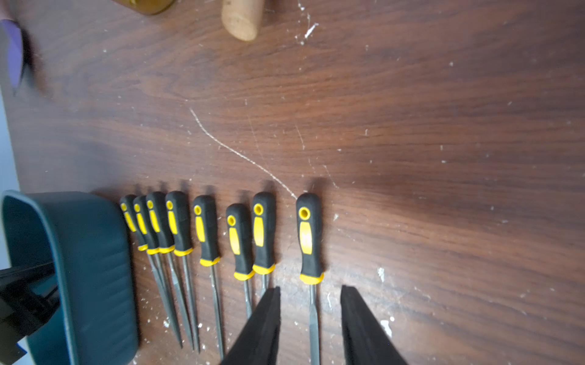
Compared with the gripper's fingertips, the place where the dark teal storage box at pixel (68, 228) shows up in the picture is higher.
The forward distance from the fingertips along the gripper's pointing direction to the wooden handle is 9 centimeters.
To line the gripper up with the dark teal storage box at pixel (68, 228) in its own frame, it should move 26 centimeters to the left and 5 centimeters down.
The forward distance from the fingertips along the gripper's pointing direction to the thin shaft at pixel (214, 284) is 8 centimeters.
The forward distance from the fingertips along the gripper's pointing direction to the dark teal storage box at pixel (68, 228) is 11 centimeters.
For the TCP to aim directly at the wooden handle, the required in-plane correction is 4 centimeters to the left and 12 centimeters up.
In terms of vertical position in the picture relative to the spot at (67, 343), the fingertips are further up.
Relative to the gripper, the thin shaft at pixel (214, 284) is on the left.
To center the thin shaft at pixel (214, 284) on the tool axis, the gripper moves 9 centimeters to the left and 9 centimeters down.
